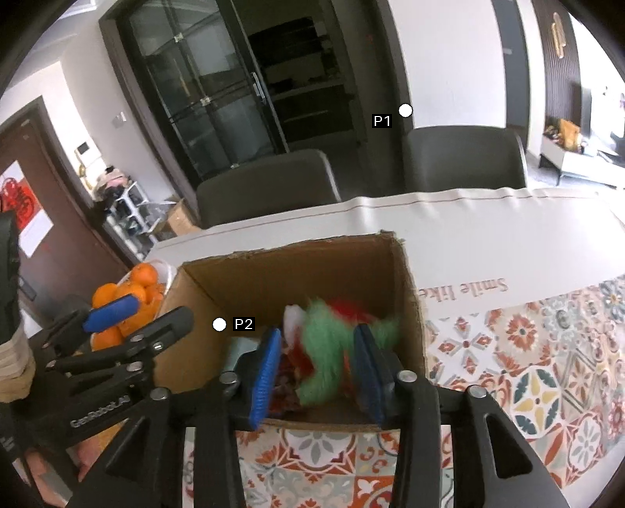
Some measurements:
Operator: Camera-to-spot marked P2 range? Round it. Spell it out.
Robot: twelve inches
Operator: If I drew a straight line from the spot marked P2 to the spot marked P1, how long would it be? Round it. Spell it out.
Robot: forty-nine inches
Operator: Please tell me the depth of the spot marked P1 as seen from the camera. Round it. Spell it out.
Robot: thirty-eight inches
